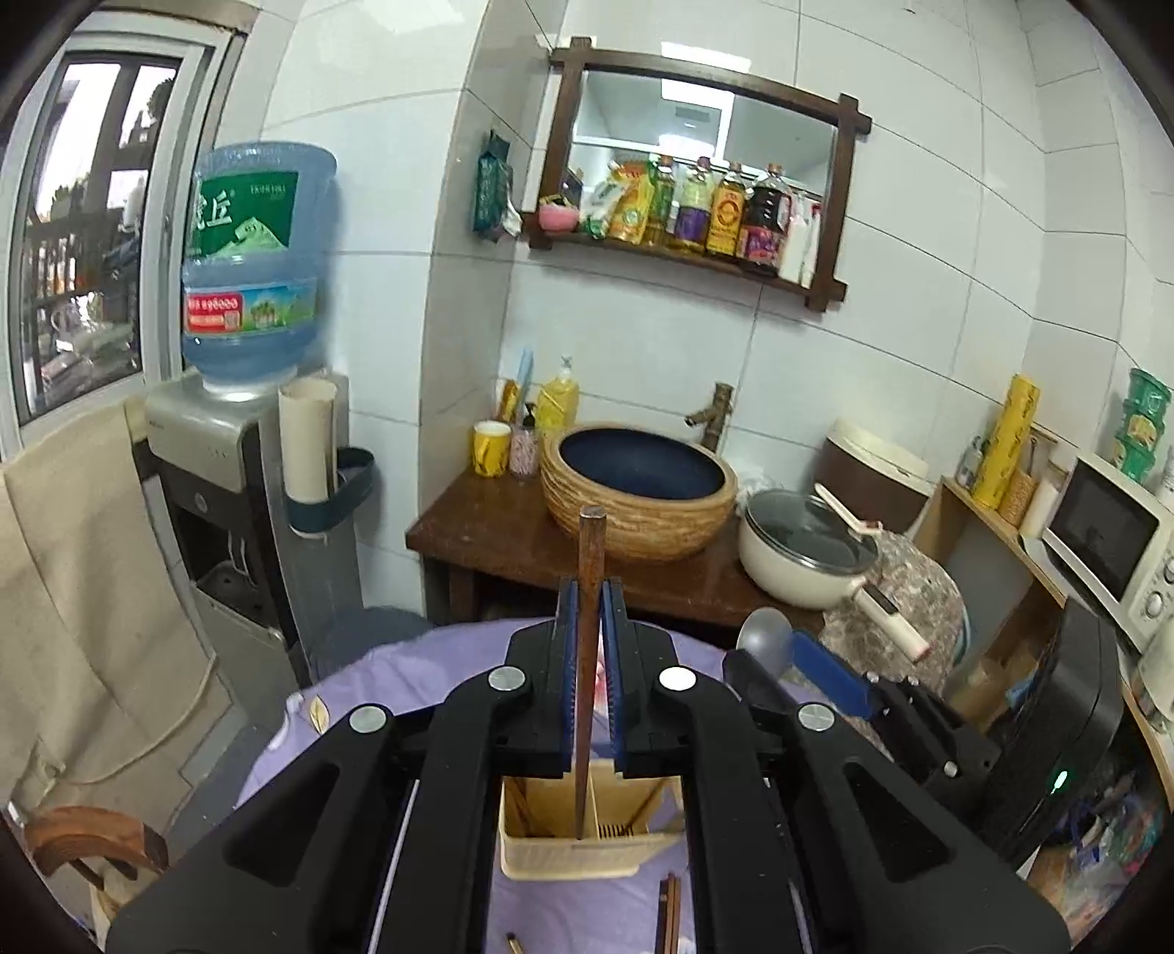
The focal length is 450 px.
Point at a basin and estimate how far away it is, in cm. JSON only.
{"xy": [625, 459], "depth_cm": 101.9}
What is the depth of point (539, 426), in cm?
104.7
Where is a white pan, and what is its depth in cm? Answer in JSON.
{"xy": [797, 548], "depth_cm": 70.0}
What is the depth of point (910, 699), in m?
0.151
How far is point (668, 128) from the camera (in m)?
0.815
